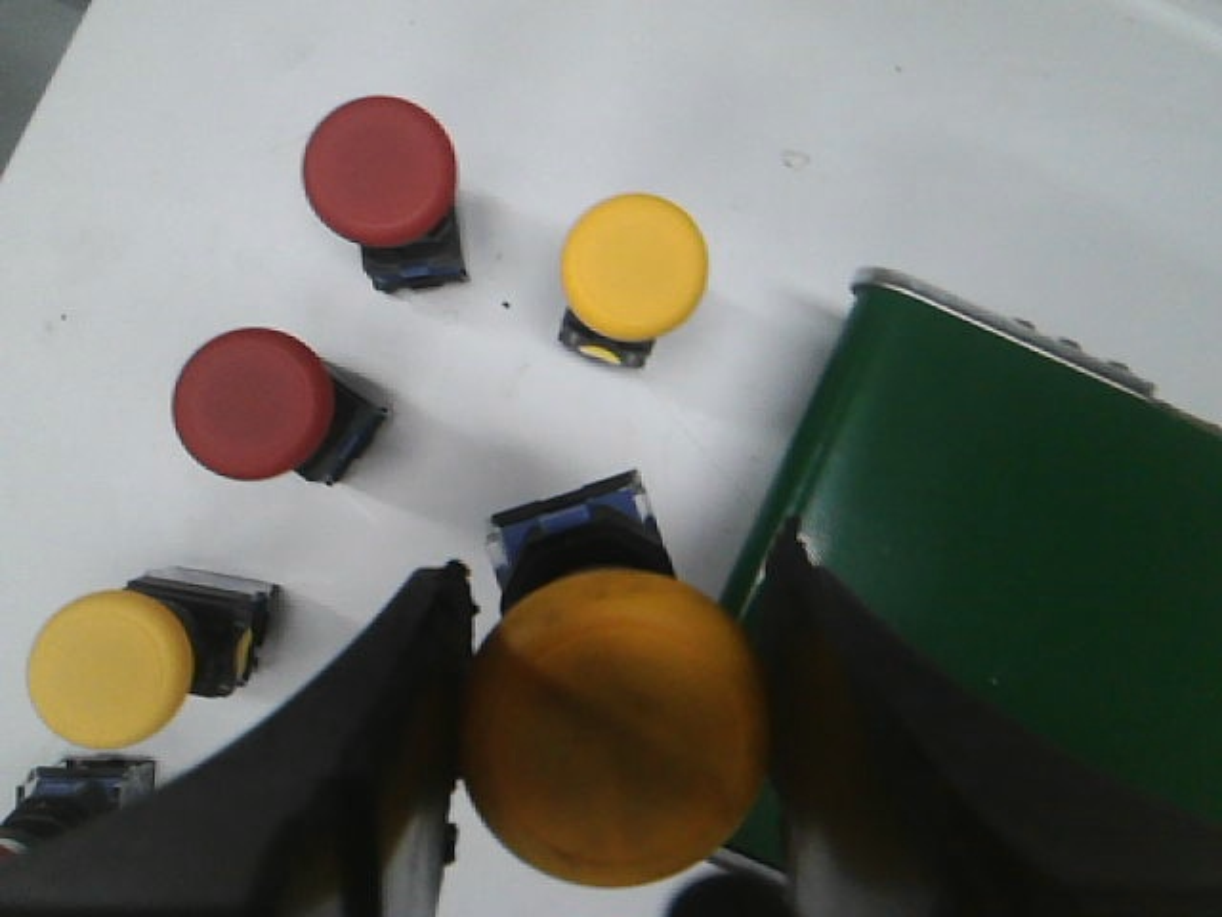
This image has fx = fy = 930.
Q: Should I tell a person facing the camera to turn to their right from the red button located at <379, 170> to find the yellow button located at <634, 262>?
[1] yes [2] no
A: 2
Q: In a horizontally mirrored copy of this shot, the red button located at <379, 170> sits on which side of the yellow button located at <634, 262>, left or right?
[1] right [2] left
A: 1
